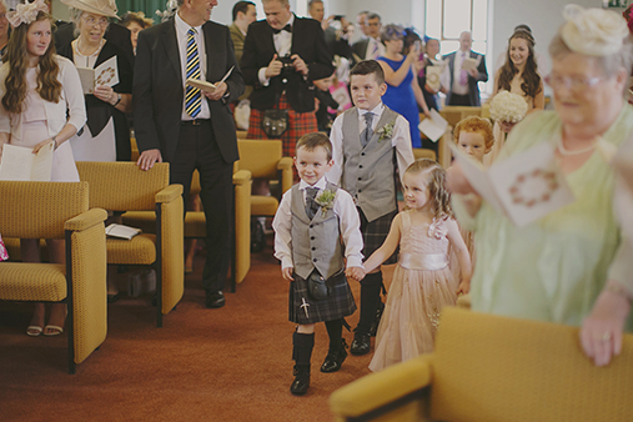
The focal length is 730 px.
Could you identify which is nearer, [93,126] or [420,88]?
[93,126]

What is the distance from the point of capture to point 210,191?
452cm

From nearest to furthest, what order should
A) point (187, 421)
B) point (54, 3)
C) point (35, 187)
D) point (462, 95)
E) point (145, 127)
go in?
point (187, 421)
point (35, 187)
point (145, 127)
point (54, 3)
point (462, 95)

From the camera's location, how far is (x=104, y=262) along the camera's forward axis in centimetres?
368

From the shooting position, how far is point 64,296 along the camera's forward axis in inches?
133

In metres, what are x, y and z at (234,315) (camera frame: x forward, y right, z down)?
(4.40, -0.50, 0.63)

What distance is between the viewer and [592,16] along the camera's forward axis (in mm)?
1525

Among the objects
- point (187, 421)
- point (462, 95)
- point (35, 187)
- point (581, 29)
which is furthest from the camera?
point (462, 95)

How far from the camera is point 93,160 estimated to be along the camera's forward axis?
4.64 m

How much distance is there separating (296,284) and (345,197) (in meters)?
0.43

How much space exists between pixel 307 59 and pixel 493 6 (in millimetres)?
10405

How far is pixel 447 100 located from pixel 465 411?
8794mm

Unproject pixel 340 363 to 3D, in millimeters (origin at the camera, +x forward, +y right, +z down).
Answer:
(3495, 114, 734)

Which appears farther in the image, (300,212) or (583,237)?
(300,212)

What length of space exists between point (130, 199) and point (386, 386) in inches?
120

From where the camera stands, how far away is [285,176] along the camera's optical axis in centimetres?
549

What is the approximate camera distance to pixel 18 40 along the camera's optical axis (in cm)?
385

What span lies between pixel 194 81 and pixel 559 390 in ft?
10.1

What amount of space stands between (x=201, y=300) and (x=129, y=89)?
1.44 metres

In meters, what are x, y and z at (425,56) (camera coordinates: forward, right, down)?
(9.59, 1.42, -2.01)

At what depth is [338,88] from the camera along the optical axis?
855cm

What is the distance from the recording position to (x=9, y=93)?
12.7 feet
